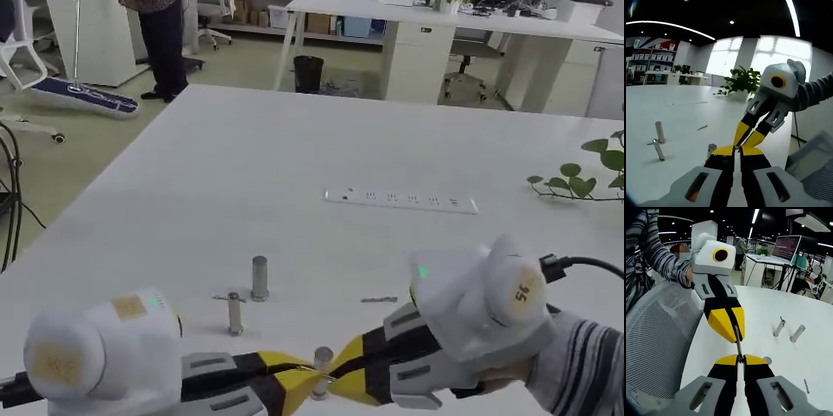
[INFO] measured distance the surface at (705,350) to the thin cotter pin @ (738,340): 14.8 centimeters
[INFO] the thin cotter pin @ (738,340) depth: 11.1 centimeters
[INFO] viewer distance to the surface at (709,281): 15.1 centimeters
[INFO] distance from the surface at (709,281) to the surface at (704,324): 17.3 centimeters
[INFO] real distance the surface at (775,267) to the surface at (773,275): 51.8 centimeters
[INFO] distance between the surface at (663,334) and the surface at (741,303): 31.1 centimeters
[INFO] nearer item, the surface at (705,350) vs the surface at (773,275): The surface at (705,350)
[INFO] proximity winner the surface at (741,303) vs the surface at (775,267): The surface at (741,303)
